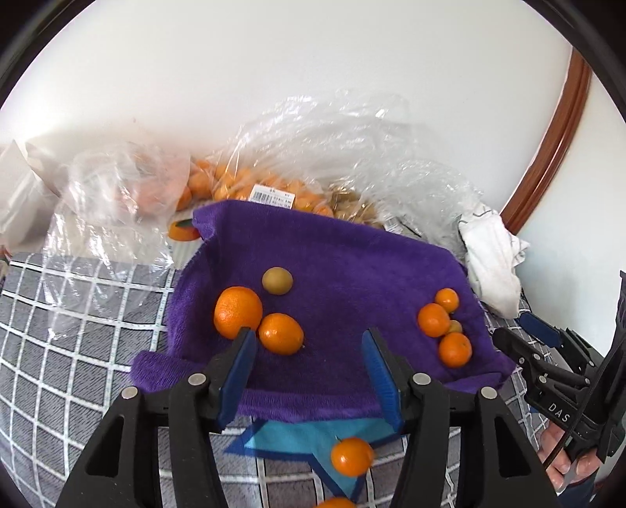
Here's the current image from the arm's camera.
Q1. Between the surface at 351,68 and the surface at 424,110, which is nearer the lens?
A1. The surface at 351,68

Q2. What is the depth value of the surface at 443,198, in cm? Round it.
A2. About 36 centimeters

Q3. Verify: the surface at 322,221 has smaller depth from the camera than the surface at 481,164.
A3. Yes

